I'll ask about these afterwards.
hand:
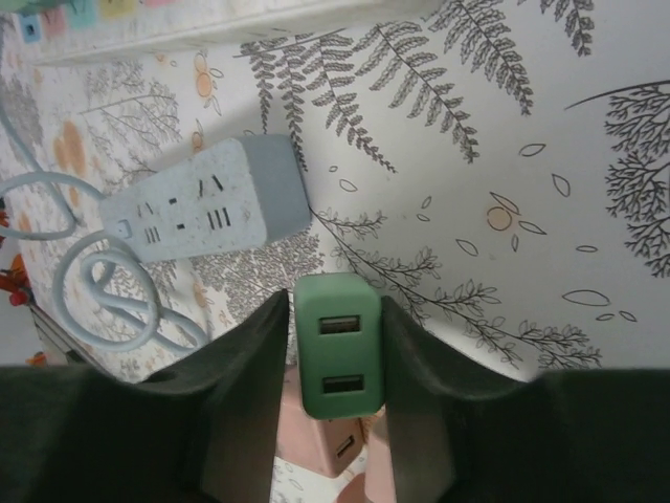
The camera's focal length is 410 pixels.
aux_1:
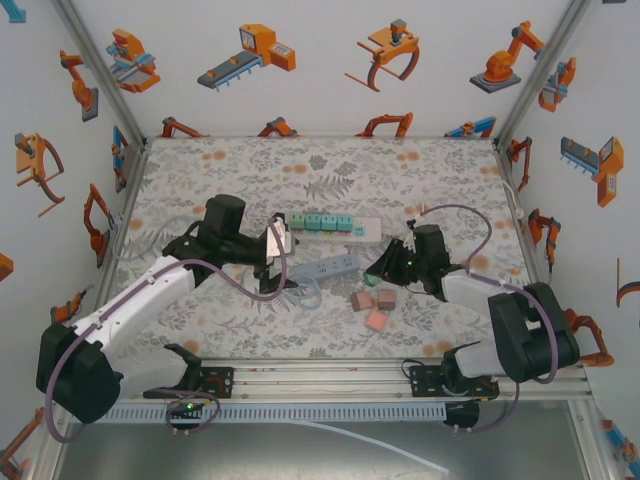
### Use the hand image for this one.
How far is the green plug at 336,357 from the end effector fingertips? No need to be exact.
Around 3 cm to the green plug at 336,357.

